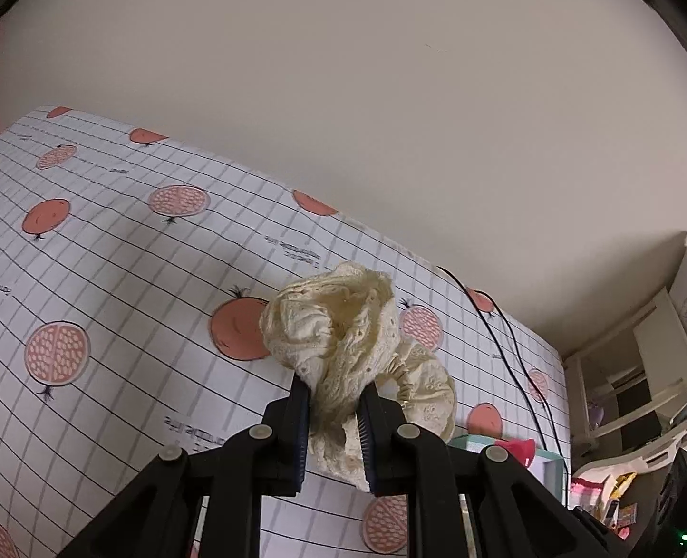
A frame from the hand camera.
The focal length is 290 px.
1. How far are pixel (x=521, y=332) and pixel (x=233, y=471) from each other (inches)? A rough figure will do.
Around 20in.
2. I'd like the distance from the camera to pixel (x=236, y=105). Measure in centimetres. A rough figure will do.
I'd say 34cm.
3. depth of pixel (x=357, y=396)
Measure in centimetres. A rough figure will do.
I'd estimate 10cm.
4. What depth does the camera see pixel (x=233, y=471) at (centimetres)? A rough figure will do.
6cm, roughly.
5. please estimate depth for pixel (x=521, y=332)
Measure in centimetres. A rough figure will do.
Its depth is about 44cm.
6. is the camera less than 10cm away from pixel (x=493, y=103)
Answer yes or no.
no
